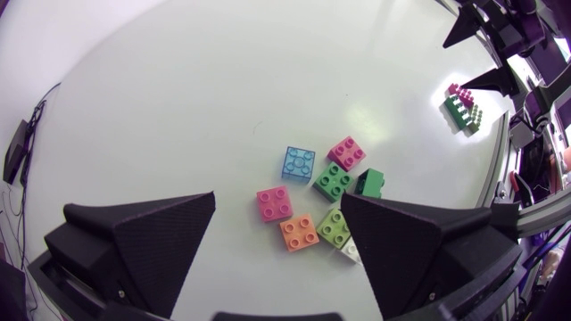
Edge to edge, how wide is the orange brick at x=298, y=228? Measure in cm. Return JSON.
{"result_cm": 3.1}

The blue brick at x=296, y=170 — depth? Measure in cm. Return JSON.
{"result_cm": 21.0}

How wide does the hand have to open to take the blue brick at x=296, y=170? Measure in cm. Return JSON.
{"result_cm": 3.1}

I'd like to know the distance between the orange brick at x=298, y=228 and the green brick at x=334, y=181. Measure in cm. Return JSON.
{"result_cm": 6.1}

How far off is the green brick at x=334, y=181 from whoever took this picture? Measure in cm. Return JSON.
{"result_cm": 20.4}

